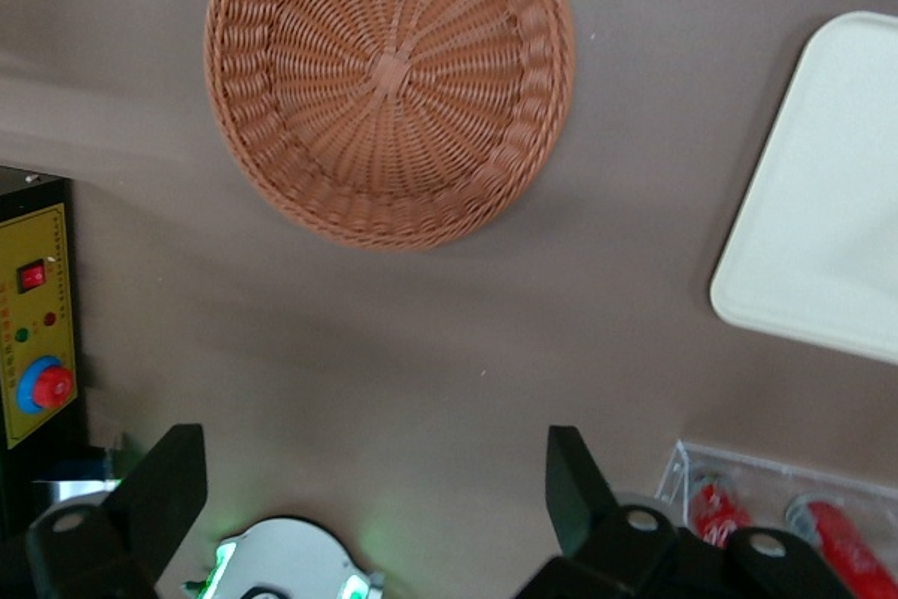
Distance from the claw tips to the basket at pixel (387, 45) is estimated at 39.3 cm.
